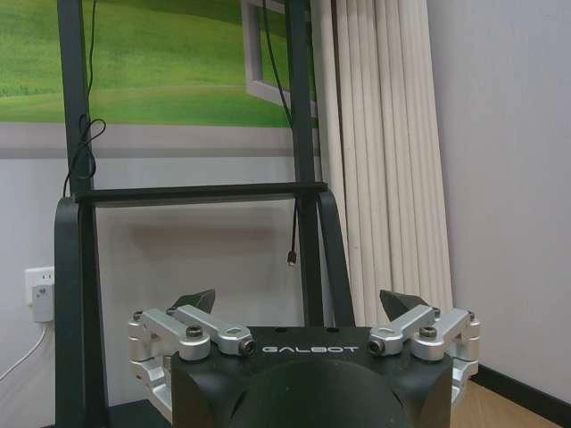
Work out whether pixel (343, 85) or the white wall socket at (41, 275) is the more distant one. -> pixel (343, 85)
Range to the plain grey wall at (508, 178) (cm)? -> 88
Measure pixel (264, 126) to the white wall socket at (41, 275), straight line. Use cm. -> 68
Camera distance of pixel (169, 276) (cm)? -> 92
